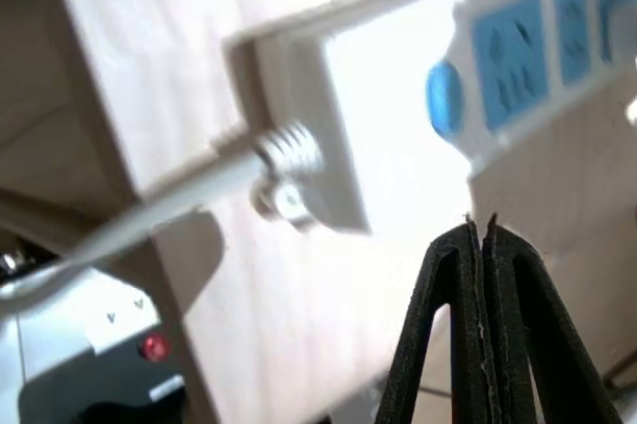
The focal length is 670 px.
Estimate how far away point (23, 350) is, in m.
0.611
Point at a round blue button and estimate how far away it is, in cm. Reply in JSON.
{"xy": [443, 77], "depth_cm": 19.2}
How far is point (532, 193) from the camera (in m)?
0.281
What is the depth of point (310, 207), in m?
0.191
